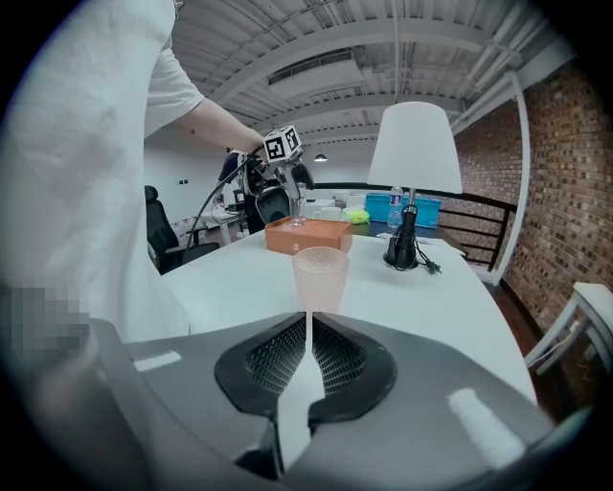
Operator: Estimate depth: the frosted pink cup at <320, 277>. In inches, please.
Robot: Around 6.3in.
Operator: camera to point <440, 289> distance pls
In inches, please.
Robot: I'd estimate 9.2in.
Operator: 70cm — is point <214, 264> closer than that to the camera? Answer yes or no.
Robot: Yes
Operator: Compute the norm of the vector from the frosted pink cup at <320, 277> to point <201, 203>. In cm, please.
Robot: It comes to 421.8cm.
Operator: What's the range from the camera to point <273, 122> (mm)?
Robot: About 3419mm from the camera.
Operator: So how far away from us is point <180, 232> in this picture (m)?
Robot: Estimated at 2.710m.
